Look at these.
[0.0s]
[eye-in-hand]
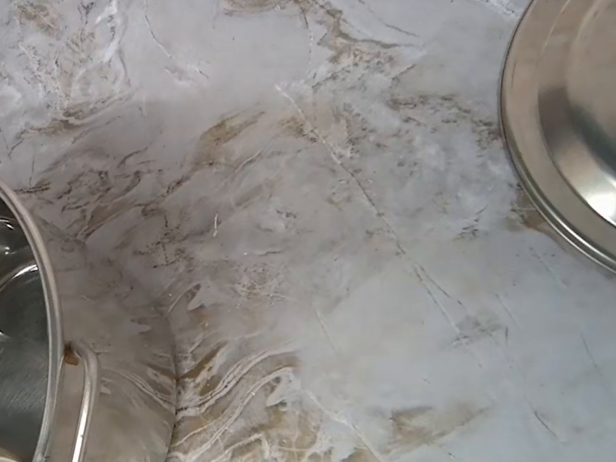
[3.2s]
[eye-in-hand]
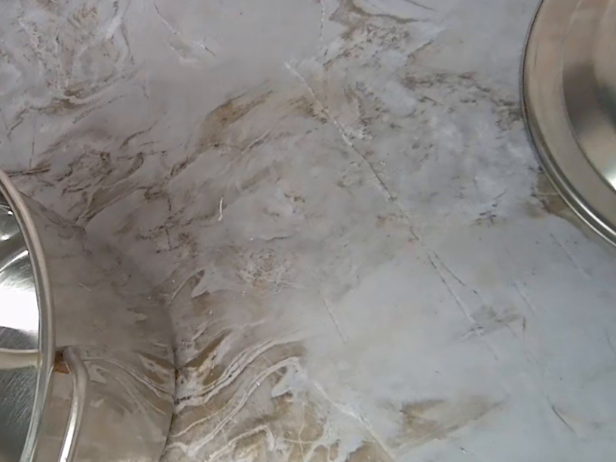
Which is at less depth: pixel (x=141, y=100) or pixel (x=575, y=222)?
pixel (x=575, y=222)

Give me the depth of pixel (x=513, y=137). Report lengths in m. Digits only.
0.376

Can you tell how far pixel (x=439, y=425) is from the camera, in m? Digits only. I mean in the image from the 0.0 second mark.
0.341

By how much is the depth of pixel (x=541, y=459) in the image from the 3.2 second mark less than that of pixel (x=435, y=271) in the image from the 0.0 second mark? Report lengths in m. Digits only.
0.053

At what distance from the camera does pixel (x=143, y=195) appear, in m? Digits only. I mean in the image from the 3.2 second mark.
0.414

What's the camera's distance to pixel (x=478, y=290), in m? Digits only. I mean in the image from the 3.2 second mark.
0.351

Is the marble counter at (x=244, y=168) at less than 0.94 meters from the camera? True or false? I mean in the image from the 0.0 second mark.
True.

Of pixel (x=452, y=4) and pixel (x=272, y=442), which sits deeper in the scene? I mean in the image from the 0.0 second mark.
pixel (x=452, y=4)

